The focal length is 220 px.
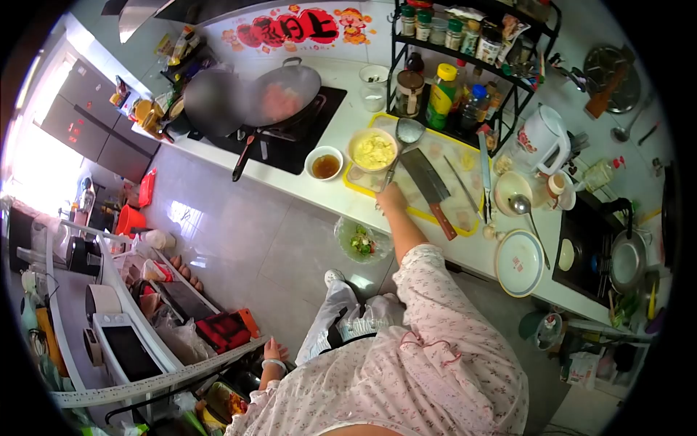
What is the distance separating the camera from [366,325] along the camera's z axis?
448mm

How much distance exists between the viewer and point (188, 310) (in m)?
1.053

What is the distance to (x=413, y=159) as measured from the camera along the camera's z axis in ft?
2.120

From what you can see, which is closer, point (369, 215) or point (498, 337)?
point (498, 337)

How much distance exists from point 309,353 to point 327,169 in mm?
519

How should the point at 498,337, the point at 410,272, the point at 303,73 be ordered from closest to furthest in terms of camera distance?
the point at 498,337
the point at 410,272
the point at 303,73

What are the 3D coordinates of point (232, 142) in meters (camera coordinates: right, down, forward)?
(-0.489, -0.340, 0.896)

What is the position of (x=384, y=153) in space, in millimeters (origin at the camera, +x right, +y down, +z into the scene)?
(128, -180, 609)

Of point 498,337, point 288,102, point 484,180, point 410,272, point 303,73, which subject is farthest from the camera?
point 288,102

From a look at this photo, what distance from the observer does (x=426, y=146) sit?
2.140ft

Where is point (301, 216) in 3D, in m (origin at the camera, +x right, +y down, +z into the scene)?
(-0.257, 0.000, 1.489)

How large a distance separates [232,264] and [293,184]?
1.199m

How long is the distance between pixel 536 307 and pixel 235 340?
199.9cm

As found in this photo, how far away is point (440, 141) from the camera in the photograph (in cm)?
64.9

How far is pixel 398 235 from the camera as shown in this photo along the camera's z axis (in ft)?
1.484

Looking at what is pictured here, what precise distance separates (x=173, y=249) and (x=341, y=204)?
1930 millimetres

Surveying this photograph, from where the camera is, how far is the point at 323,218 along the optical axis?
146.2cm

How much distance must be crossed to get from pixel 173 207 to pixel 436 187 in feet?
14.795

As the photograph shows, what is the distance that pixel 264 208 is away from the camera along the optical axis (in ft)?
5.121

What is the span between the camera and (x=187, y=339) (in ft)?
2.754

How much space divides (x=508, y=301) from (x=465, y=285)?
0.386m

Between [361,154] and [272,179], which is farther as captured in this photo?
[272,179]
